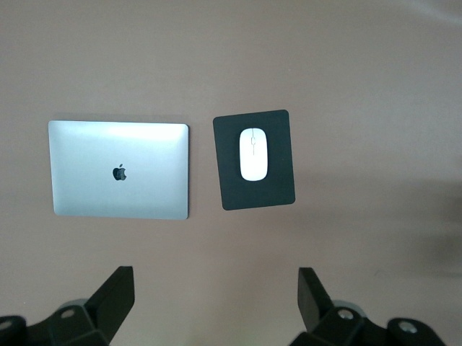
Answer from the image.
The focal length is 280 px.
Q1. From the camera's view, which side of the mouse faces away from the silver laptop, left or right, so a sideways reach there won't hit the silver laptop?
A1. Right.

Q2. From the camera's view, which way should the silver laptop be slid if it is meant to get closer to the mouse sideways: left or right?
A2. Right.

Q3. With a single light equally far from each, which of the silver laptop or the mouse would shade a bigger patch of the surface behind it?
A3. The silver laptop.

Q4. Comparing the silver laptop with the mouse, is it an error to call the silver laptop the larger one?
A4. No.

